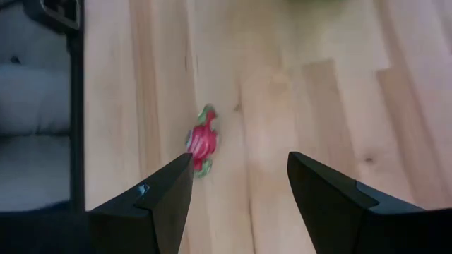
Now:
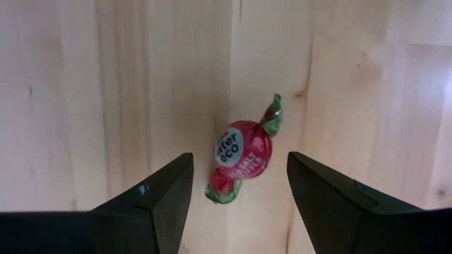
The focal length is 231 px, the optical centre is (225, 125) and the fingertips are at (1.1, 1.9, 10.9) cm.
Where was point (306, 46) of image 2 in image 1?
[235, 81]
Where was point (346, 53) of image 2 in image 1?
[260, 79]
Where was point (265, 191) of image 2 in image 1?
[227, 170]
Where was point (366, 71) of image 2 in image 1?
[276, 86]
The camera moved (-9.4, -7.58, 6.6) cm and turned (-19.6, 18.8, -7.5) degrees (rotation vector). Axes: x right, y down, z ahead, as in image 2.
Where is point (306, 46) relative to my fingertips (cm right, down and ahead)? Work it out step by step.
In image 1: (235, 81)
Lens distortion: small
Corrected for the turn = (235, 81) rotated by (19.6, -18.8, 7.5) degrees = (165, -18)
Shift in x = 165 - 306 = -141 px
Pixels from centre = 165 - 225 = -60 px
Depth = (focal length · move right - pixels from centre · move ahead) / shift = (231 · (-9.4) - (-60) · 6.6) / (-141) = (-2171.4 - (-396)) / (-141) = -1775.4 / (-141) = 12.6 cm
Right of the camera = (x - centre x) · depth / focal length = (306 - 225) · 12.6 / 231 = 4.4 cm
Down from the camera = (y - centre y) · depth / focal length = (46 - 125) · 12.6 / 231 = -4.3 cm
From the fingertips = (right, down, depth) - fingertips = (4.4, -4.3, 12.6) - (1.1, 1.9, 10.9) = (3.3, -6.2, 1.7) cm
Is that point where the fingertips would close? no
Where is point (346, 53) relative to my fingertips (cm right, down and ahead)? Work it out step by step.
In image 1: (260, 79)
Lens distortion: small
Corrected for the turn = (260, 79) rotated by (19.6, -18.8, 7.5) degrees = (195, -13)
Shift in x = 195 - 346 = -151 px
Pixels from centre = 195 - 225 = -30 px
Depth = (focal length · move right - pixels from centre · move ahead) / shift = (231 · (-9.4) - (-30) · 6.6) / (-151) = (-2171.4 - (-198)) / (-151) = -1973.4 / (-151) = 13.1 cm
Right of the camera = (x - centre x) · depth / focal length = (346 - 225) · 13.1 / 231 = 6.9 cm
Down from the camera = (y - centre y) · depth / focal length = (53 - 125) · 13.1 / 231 = -4.1 cm
From the fingertips = (right, down, depth) - fingertips = (6.9, -4.1, 13.1) - (1.1, 1.9, 10.9) = (5.8, -6.0, 2.2) cm
Is that point where the fingertips would close? no
